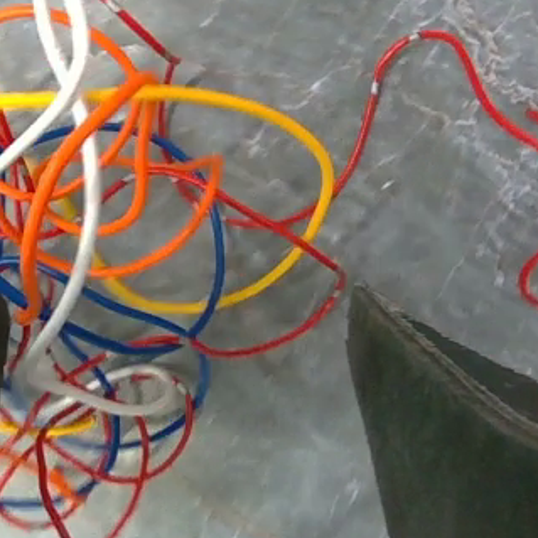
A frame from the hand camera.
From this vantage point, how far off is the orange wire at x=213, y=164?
Around 16.4 centimetres.
